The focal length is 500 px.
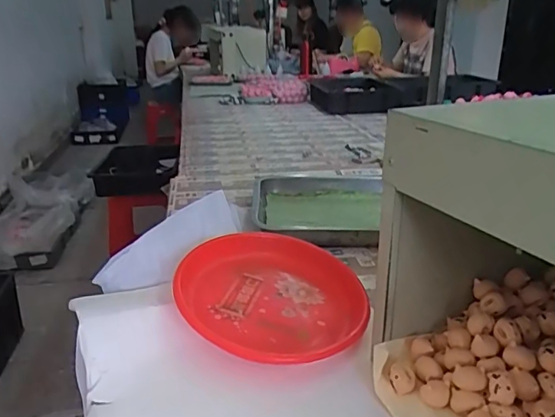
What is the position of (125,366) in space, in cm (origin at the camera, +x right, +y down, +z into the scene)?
(-16.2, 16.8, 53.2)

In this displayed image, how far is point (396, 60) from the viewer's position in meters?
2.52

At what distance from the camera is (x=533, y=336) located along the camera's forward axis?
50.3 centimetres

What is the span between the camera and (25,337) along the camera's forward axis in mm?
1765

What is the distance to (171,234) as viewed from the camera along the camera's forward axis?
690 mm

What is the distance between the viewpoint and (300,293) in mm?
649

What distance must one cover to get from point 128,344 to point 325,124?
4.156 feet

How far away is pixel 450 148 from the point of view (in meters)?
0.41

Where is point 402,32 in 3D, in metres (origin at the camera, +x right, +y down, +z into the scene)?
(0.586, -0.828, 2.355)

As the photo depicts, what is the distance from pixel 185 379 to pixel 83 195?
247.7 centimetres

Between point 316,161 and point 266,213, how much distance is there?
0.33 meters

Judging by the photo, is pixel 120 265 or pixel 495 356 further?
pixel 120 265

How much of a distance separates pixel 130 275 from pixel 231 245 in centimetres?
14.0

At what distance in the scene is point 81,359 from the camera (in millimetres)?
537

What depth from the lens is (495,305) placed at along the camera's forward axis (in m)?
0.52

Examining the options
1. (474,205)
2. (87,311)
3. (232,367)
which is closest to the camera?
(474,205)

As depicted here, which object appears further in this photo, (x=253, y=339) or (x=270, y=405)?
(x=253, y=339)

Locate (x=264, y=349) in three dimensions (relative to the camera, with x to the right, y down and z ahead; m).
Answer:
(-0.014, 0.155, 0.551)

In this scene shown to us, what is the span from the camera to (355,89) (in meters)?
1.90

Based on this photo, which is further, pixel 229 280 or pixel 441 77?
pixel 441 77

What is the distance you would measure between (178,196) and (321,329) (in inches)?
22.56

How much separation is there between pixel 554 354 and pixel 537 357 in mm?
15

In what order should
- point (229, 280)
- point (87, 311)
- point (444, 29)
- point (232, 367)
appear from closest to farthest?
point (232, 367) < point (87, 311) < point (229, 280) < point (444, 29)
